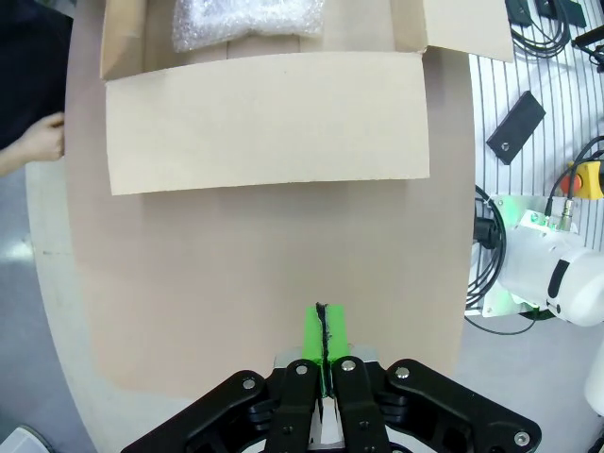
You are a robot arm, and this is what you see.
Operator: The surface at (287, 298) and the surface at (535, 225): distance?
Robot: 0.458 m
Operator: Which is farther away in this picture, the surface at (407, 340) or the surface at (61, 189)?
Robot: the surface at (61, 189)
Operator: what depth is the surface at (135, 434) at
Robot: 1.583 m
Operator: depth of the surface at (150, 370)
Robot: 0.489 m
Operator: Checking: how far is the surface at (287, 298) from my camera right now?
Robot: 0.454 m
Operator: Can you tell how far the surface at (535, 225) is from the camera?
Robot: 0.513 m
